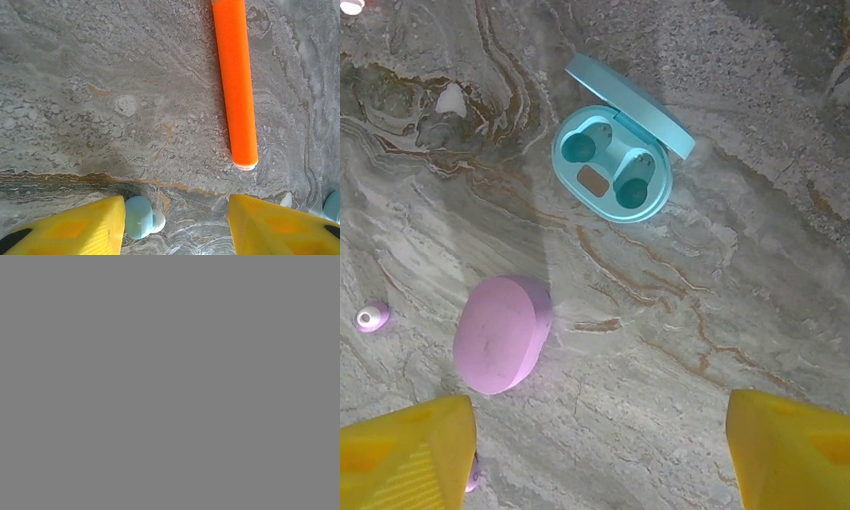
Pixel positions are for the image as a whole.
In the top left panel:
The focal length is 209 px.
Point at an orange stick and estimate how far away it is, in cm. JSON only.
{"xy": [235, 80], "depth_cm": 11.2}
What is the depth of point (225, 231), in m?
0.158
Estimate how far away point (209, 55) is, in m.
0.113
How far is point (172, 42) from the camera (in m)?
0.101
